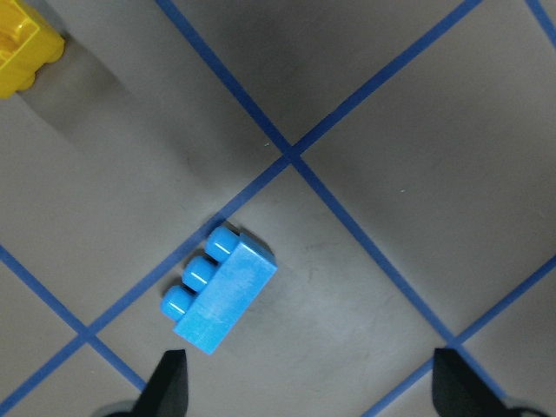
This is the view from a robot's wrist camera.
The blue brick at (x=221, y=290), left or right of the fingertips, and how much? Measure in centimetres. 6.1 centimetres to the left.
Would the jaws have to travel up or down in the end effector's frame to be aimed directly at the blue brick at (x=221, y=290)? Down.
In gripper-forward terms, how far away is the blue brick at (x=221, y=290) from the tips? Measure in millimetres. 158 millimetres.
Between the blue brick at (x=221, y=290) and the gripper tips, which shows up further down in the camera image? The gripper tips.
